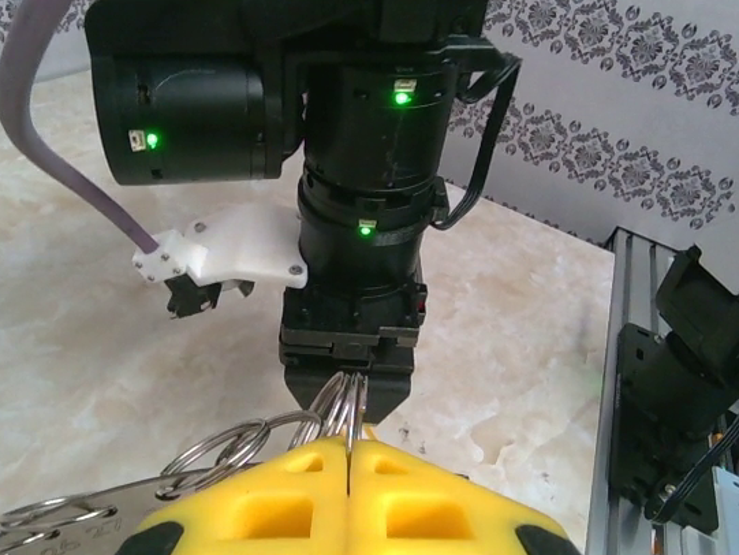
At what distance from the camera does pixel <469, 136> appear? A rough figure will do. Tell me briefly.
The camera is separated from pixel <469, 136> by 72 cm.

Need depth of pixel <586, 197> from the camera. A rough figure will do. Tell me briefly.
The distance from the camera to pixel <586, 197> is 69 cm.

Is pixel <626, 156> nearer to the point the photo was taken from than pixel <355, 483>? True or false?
False.

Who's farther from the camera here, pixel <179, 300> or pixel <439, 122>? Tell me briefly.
Between pixel <179, 300> and pixel <439, 122>, the object deeper in the scene is pixel <179, 300>.

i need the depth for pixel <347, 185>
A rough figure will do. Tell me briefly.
Relative to the camera, pixel <347, 185> sits at a depth of 20 cm.

